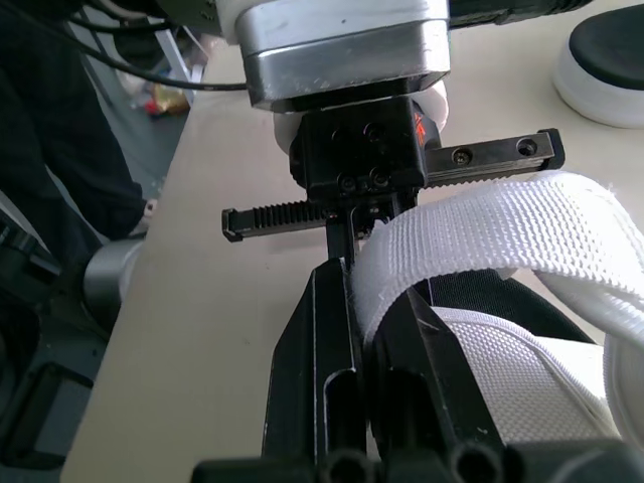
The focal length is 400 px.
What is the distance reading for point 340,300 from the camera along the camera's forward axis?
7.3 centimetres

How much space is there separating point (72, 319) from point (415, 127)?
31.6cm

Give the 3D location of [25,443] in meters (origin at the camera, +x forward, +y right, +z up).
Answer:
(0.230, -0.176, -0.119)

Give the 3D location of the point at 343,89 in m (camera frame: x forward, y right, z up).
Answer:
(0.080, 0.004, 0.031)

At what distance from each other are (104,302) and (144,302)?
0.155 meters

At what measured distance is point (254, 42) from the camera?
0.071 meters

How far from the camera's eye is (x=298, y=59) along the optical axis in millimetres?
72

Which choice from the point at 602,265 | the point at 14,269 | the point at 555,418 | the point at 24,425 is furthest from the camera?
the point at 14,269

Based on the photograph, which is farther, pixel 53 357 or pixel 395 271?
pixel 53 357

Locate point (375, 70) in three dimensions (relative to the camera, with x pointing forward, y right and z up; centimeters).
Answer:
(7.4, 1.0, 3.2)

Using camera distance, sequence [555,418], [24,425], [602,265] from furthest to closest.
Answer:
[24,425]
[555,418]
[602,265]

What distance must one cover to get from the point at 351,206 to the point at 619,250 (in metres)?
0.066

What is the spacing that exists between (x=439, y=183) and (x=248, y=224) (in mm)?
70

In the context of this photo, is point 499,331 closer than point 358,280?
No

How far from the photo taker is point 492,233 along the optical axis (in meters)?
0.061

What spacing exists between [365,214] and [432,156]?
3.5cm

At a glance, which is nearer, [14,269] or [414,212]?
[414,212]

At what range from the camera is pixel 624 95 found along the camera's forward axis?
20.6 cm

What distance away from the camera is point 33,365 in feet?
0.833

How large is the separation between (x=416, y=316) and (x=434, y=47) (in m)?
0.049

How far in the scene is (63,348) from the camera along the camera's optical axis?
0.912 ft

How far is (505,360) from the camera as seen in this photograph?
0.334 ft

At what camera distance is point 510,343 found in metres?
0.104
